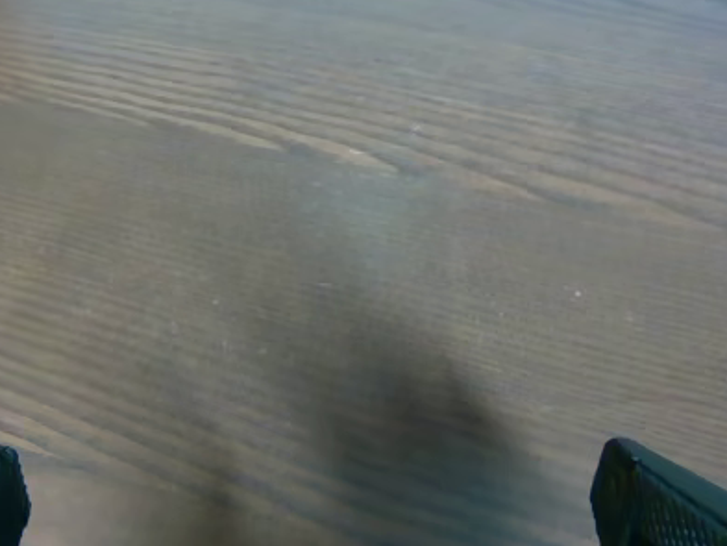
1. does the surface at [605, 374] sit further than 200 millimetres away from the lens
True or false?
true
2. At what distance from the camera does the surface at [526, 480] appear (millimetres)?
The surface at [526, 480] sits about 221 millimetres away.
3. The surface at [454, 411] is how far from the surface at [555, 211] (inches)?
Close to 5 inches.
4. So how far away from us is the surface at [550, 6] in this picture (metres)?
I'd estimate 0.43 metres.
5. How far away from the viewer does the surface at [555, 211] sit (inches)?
Close to 12 inches.
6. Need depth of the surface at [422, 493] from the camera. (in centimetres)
Somewhere near 21 centimetres.
